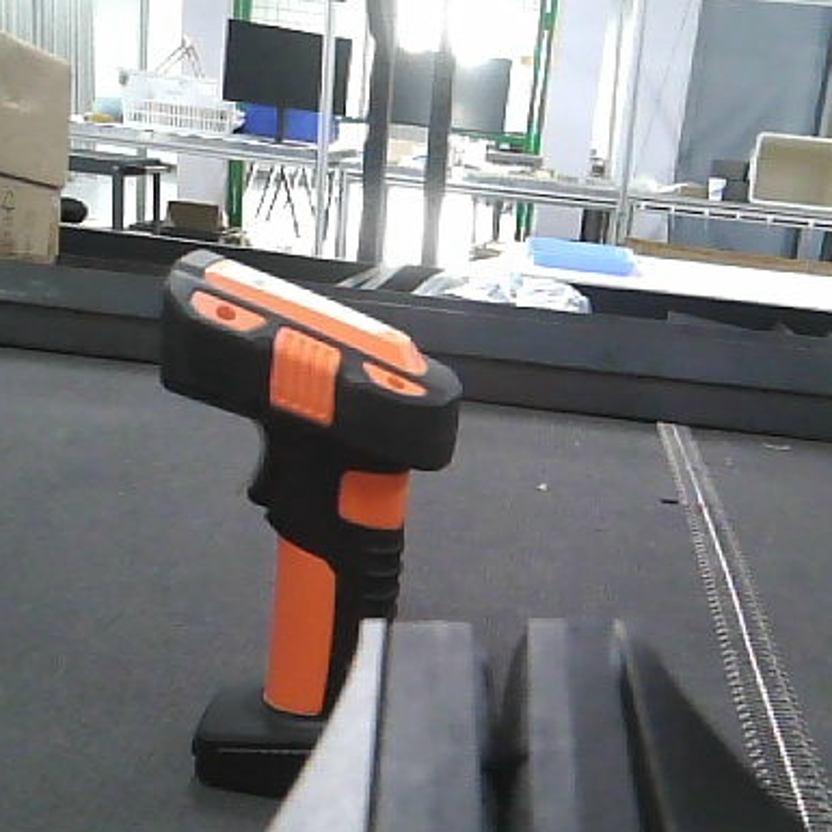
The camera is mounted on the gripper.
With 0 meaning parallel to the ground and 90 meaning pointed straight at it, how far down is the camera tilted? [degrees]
16

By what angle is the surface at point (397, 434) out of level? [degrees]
88

